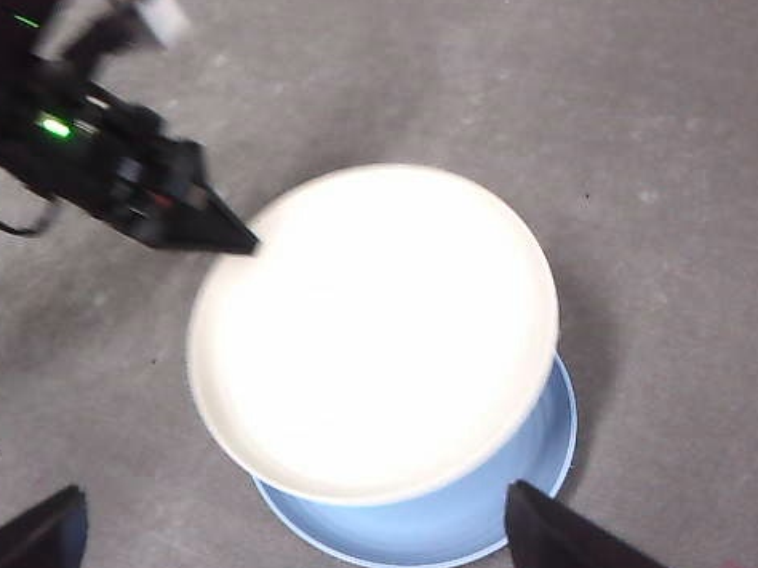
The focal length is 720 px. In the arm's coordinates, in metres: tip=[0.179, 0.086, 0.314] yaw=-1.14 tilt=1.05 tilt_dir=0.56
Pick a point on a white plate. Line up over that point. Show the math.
White plate: pixel (376, 330)
Where the gripper would land: below the image
Gap right in the image ≈ 0.000 m
Gap up in the image ≈ 0.197 m
Image right, in the arm's axes = (cos(yaw), sin(yaw)) = (cos(-1.14), sin(-1.14)) = (0.418, -0.909)
Image up, in the arm's axes = (-sin(yaw), cos(yaw)) = (0.909, 0.418)
Move = gap right × image right + gap up × image up = 0.000 × (0.418, -0.909) + 0.197 × (0.909, 0.418) = (0.179, 0.082) m
New position = tip + move = (0.179, 0.086) + (0.179, 0.082) = (0.358, 0.168) m
Distance to move = √(0.179² + 0.082²) = 0.197 m
Lined up before the move (within 0.02 m)? 0.197 ≥ 0.02, so no
